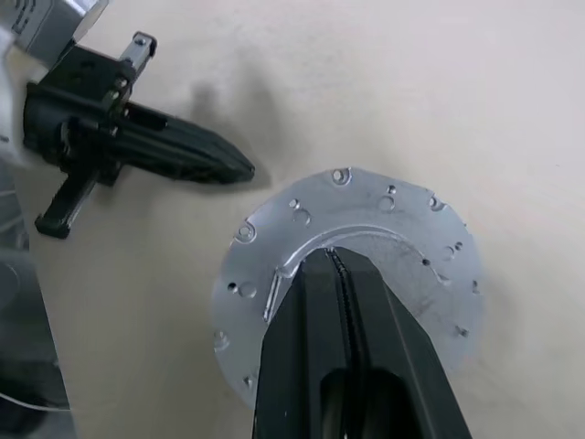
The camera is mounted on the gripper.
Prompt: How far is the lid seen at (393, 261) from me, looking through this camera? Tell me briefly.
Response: Somewhere near 10.6 centimetres.

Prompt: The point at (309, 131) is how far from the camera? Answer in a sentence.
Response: The depth is 21.2 centimetres.

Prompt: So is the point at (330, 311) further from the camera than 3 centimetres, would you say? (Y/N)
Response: Y

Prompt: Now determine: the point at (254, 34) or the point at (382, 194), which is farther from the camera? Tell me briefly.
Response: Probably the point at (254, 34).

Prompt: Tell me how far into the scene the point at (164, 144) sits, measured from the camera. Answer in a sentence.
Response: The camera is 17.7 centimetres from the point at (164, 144).

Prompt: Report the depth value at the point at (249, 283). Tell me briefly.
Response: Looks like 10.4 centimetres.

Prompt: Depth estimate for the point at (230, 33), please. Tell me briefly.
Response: Approximately 25.0 centimetres.

